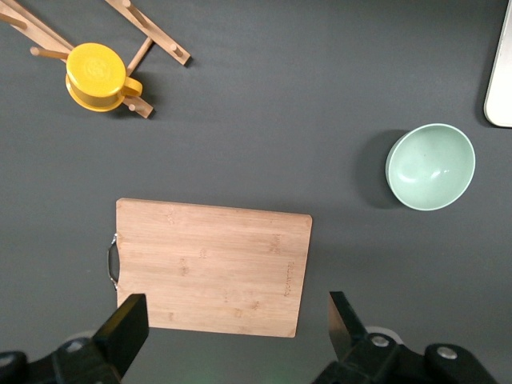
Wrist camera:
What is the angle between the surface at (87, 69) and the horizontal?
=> 27°
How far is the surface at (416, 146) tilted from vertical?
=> 77°
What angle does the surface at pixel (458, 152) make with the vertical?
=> 30°
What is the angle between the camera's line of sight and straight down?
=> 12°
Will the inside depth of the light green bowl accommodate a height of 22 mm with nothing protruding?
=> yes
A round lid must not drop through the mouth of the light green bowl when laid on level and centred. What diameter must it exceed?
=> 122 mm
